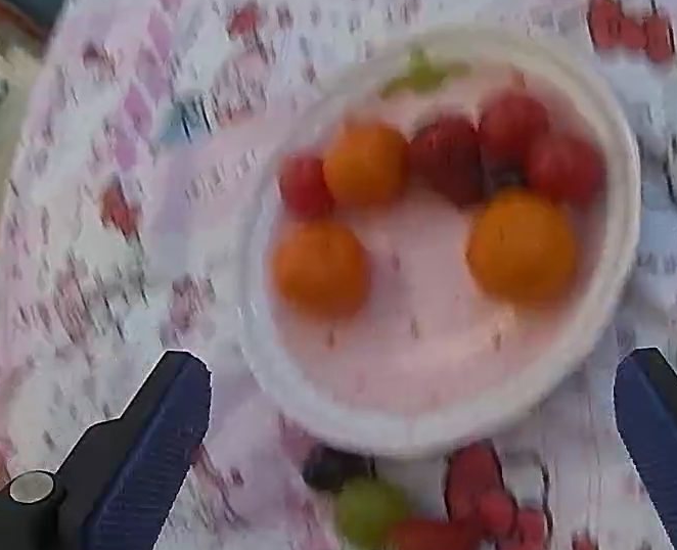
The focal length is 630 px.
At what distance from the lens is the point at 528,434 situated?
0.23m

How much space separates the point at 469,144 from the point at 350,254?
71 mm

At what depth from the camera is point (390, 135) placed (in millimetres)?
283

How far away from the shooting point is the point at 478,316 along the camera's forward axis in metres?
0.26

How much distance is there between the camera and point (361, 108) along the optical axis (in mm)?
319

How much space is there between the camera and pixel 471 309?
0.26 m

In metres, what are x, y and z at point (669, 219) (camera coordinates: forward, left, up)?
(0.214, -0.124, 0.019)

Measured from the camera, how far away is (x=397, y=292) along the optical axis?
28.8 cm

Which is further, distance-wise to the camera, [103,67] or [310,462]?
[103,67]

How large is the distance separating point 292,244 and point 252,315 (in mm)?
45

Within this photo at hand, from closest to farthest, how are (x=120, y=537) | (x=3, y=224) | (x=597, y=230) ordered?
(x=120, y=537), (x=597, y=230), (x=3, y=224)

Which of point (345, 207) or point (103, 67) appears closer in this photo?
point (345, 207)

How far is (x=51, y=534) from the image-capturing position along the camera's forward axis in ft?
0.24

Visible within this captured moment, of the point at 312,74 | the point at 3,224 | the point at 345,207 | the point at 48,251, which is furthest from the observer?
the point at 3,224

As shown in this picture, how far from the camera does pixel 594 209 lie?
22.6cm

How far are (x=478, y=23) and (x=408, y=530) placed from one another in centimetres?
22.4

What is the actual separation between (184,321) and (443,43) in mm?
209

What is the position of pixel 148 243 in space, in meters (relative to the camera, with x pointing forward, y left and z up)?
(0.384, 0.119, 0.017)

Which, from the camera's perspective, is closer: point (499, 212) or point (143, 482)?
point (143, 482)

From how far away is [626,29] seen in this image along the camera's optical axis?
0.23 metres

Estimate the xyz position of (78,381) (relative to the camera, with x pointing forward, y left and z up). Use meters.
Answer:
(0.362, 0.160, -0.069)

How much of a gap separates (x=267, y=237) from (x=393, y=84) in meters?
0.10
